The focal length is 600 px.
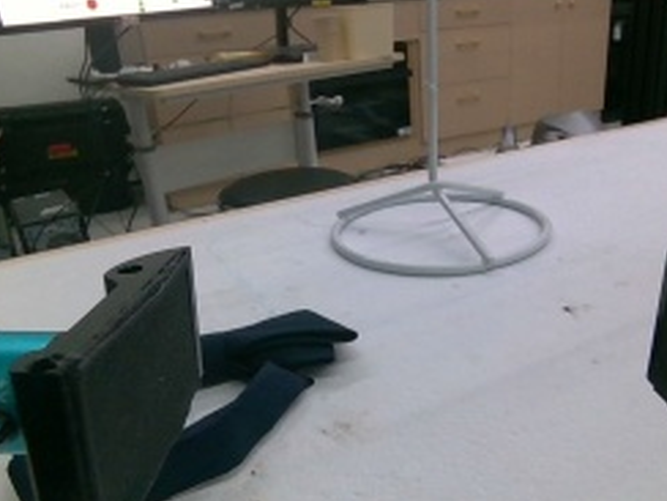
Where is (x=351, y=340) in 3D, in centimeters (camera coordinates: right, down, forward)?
(0.8, 3.7, 24.0)

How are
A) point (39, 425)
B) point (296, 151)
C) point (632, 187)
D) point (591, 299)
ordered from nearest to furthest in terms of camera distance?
point (39, 425)
point (591, 299)
point (632, 187)
point (296, 151)

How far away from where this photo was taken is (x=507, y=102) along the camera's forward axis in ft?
10.268

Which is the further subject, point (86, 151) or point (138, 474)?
point (86, 151)

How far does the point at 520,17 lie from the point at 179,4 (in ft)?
6.535

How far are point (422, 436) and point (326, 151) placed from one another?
8.799ft

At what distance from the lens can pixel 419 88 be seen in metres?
2.899

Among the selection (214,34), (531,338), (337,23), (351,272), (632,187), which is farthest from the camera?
(214,34)

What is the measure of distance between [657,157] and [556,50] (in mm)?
3001

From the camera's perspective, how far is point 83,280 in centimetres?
35.8

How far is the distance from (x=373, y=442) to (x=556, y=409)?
0.217 ft

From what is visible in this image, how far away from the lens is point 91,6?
1.541m

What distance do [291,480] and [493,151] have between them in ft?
9.946

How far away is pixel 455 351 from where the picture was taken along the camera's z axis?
247mm

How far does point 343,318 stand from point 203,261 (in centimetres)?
12.2

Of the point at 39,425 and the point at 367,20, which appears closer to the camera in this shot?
the point at 39,425

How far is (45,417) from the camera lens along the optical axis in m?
0.065

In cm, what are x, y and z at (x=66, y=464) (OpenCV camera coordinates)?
(-2.9, 2.3, 6.6)

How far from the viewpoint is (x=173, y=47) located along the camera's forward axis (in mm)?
2395

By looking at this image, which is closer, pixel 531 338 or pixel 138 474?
pixel 138 474

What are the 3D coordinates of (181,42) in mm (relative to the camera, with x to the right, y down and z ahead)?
(-600, -828, 2401)

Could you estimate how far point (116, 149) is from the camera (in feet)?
8.596

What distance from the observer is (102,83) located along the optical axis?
5.063 ft
